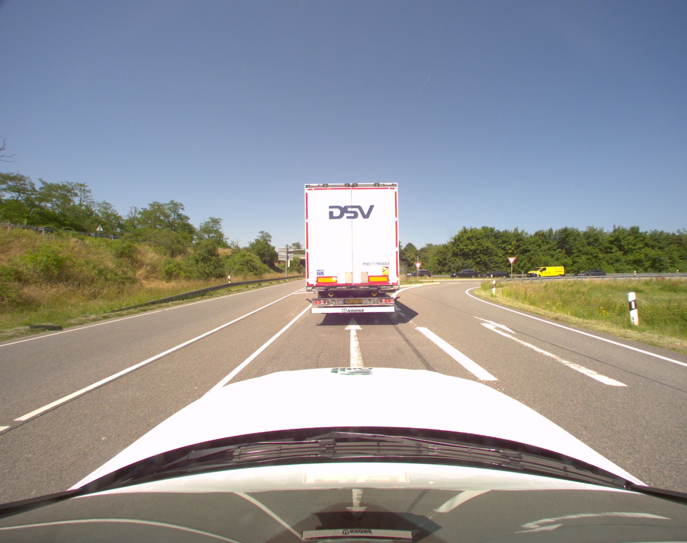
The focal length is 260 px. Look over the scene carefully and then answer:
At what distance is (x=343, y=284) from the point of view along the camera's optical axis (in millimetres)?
7070

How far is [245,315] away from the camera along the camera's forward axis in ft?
30.3

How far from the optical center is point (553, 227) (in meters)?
53.6

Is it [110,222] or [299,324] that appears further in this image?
[110,222]

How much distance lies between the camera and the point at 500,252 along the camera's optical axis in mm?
50951

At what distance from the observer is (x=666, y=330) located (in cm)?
763

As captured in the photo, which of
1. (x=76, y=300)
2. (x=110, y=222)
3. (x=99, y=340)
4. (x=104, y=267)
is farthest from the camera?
(x=110, y=222)

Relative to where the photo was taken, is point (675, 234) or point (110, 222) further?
point (675, 234)

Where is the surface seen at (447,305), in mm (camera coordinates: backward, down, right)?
(-11538, 1572, 4440)

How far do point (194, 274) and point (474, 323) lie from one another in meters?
24.9

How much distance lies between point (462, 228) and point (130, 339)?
58.4 m

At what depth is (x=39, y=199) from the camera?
2613 cm

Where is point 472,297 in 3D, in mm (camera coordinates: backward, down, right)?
(-15278, 1625, 7376)

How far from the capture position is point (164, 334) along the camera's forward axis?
660 cm

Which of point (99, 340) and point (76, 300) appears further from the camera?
point (76, 300)

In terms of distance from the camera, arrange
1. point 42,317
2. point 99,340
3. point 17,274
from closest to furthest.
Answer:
1. point 99,340
2. point 42,317
3. point 17,274

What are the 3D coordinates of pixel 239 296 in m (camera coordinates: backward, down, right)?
(-16.64, 1.72, -7.06)

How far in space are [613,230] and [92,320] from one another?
7723 cm

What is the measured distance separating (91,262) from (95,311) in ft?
19.8

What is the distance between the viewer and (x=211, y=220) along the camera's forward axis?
3101 inches

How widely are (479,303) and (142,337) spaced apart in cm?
1280

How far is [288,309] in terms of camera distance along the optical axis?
10515 mm

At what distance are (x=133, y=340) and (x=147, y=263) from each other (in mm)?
19826
